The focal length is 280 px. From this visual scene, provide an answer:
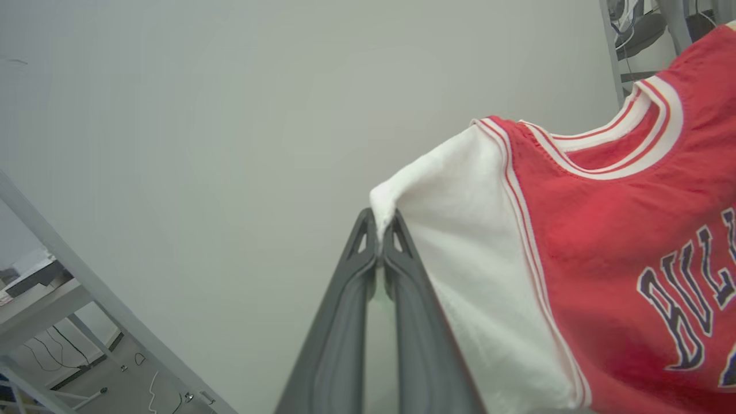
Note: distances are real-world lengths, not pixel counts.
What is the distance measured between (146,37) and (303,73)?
230 mm

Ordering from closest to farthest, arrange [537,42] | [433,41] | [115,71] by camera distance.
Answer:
[115,71]
[433,41]
[537,42]

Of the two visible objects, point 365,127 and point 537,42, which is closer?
point 365,127

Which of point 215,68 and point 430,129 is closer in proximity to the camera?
point 215,68

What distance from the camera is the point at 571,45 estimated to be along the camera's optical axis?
58.7 cm

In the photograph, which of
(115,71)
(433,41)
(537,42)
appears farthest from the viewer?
(537,42)

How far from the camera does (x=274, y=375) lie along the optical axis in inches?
22.58

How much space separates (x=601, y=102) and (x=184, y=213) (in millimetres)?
917

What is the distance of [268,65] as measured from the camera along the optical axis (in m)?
0.449

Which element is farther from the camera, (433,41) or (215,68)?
(433,41)

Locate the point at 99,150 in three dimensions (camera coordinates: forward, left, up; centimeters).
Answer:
(41.2, 40.8, 7.3)

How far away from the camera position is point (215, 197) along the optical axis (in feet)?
1.544

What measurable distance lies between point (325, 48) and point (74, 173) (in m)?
0.438

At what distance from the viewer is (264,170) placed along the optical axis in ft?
1.578

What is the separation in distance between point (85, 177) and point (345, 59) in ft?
1.488

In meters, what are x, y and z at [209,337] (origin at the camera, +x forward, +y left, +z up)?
(0.522, 0.300, -0.266)

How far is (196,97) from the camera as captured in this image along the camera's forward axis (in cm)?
43.1

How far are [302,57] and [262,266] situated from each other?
14.72 inches

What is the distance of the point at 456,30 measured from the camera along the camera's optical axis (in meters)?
0.507

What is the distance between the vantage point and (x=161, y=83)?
0.415m

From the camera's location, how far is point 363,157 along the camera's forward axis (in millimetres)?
521

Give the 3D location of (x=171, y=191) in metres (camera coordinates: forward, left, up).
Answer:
(0.451, 0.319, 0.010)

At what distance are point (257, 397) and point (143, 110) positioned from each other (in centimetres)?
58.9
